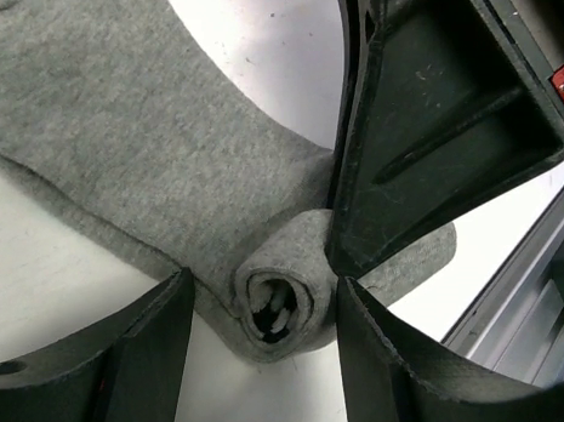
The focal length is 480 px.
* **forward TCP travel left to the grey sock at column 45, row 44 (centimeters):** 5
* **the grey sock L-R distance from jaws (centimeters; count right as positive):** -7
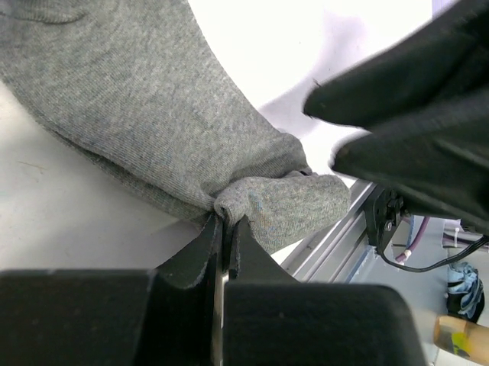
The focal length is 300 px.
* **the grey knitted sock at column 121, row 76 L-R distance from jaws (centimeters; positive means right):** -4
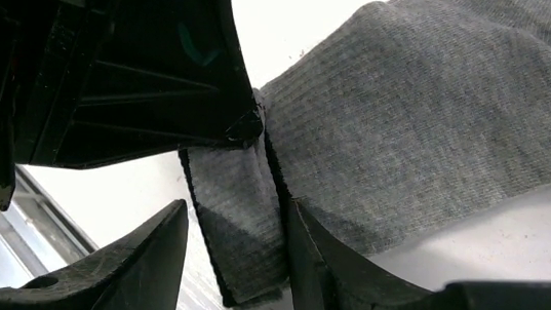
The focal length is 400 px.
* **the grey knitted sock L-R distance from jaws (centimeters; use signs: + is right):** 6
